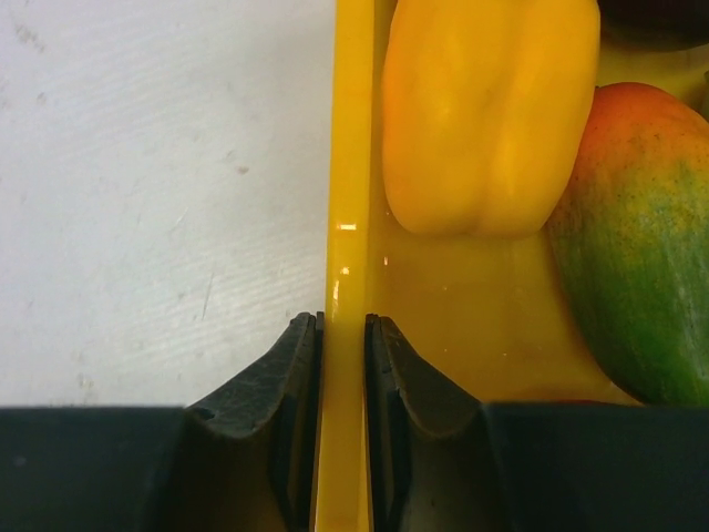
For the log: distance between the surface at (658, 256) and the surface at (593, 358)?
1. 0.051 meters
2. 0.024 meters
3. 0.011 meters
4. 0.005 meters

1

Along the viewing direction, how far away is the surface at (593, 358)?
1. 0.179 meters
2. 0.115 meters

1

How do the surface at (707, 74) and the surface at (81, 288) compare, which is closer to the camera?
1. the surface at (707, 74)
2. the surface at (81, 288)

1

Range to the surface at (658, 256)?
1. 0.102 meters
2. 0.145 meters

2

In this image, is the surface at (495, 289) over 0.4 meters away from the camera?
1. No
2. Yes

1

Using depth, how far is the surface at (81, 288) from the surface at (636, 44)?
1. 0.243 meters
2. 0.367 meters

1

Checking: how far is the surface at (636, 44) from my camera right now?
1. 0.108 meters
2. 0.063 meters
3. 0.185 meters

3

